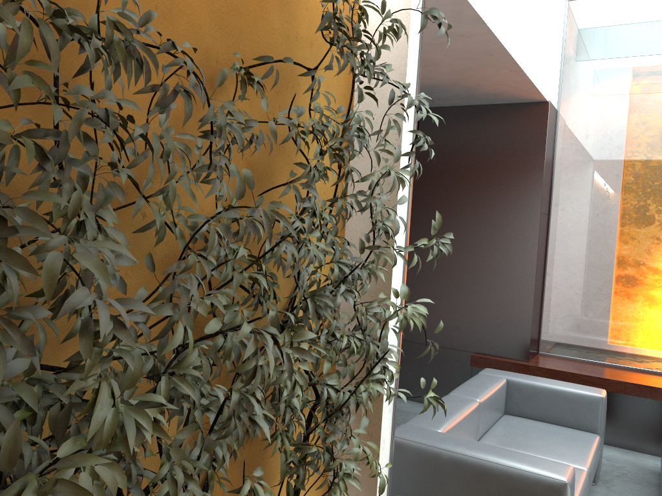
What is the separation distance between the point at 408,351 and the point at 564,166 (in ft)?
7.84

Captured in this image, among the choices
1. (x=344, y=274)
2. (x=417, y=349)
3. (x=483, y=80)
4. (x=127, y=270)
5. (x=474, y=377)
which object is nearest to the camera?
(x=127, y=270)

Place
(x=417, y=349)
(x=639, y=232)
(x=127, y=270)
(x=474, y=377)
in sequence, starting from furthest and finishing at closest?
1. (x=417, y=349)
2. (x=639, y=232)
3. (x=474, y=377)
4. (x=127, y=270)

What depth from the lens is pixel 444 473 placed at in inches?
112

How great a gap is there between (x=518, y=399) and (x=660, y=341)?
177 cm

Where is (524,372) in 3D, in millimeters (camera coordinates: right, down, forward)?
(1761, 1138, 5215)

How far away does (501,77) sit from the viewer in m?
4.53

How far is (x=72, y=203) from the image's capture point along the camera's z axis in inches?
40.1

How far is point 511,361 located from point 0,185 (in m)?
4.85

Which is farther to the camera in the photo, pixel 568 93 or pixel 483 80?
pixel 568 93

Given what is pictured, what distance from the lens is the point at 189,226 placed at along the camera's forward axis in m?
1.49

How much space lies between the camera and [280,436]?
1951 mm

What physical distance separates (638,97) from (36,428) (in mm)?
5640

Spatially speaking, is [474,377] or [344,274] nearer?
[344,274]

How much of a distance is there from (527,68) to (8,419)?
4335 millimetres

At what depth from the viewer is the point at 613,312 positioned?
537cm

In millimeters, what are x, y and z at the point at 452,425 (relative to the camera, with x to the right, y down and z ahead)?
(697, 1019, 3281)

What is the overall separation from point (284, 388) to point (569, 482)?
5.06 feet

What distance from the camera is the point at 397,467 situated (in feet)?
9.77

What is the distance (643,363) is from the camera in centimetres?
524

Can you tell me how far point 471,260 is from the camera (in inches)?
219

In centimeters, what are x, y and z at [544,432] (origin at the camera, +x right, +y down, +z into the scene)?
(149, 129, 401)

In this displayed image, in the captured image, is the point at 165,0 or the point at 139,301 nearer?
the point at 139,301
